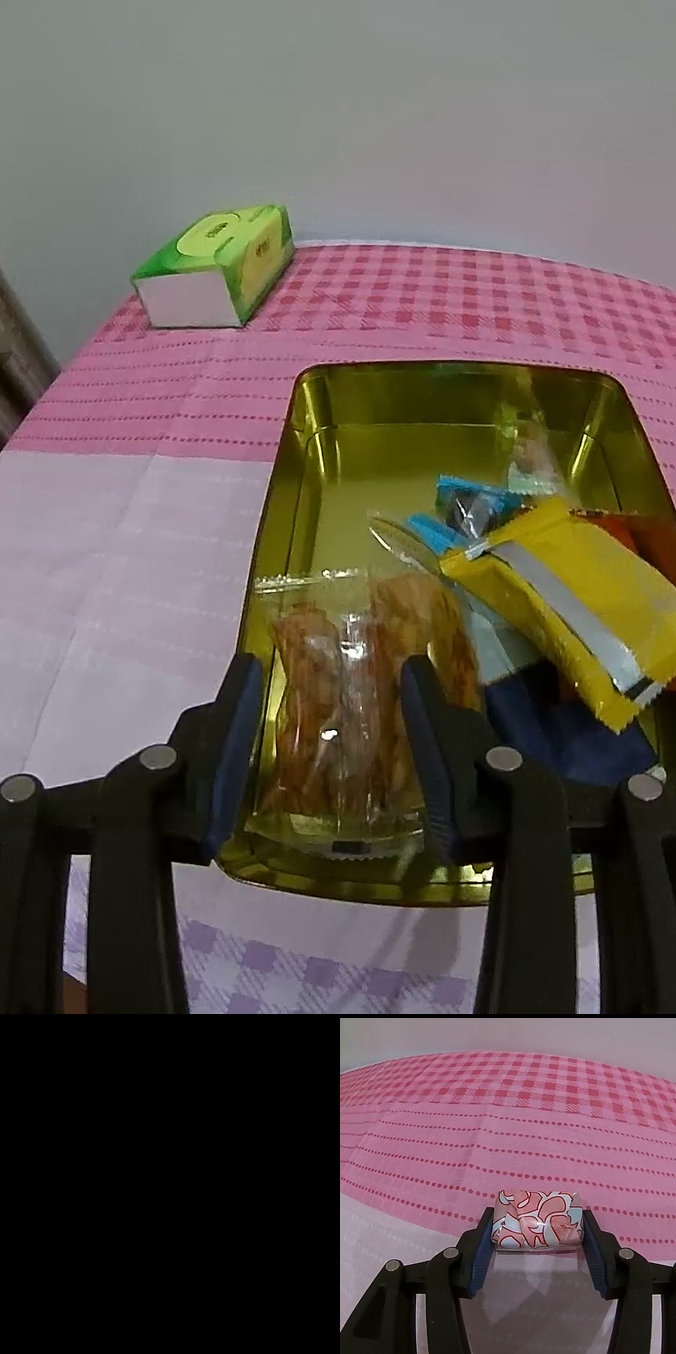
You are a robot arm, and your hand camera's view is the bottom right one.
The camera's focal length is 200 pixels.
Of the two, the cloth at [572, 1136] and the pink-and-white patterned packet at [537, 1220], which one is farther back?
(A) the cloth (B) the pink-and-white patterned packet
A

